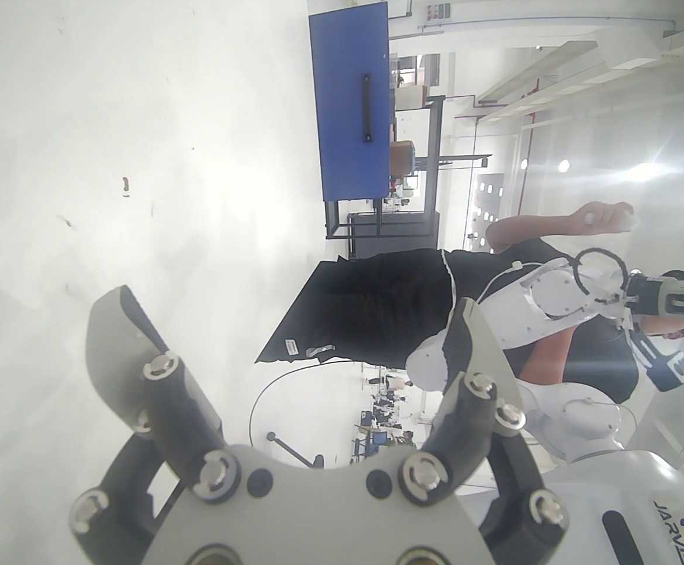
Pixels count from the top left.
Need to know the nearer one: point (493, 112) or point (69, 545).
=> point (69, 545)
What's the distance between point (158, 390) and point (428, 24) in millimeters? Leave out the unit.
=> 6592
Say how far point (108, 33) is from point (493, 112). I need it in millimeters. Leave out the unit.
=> 7894
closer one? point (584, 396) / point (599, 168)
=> point (584, 396)
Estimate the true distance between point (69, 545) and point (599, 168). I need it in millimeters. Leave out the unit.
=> 6989
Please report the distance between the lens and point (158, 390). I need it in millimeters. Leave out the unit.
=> 69
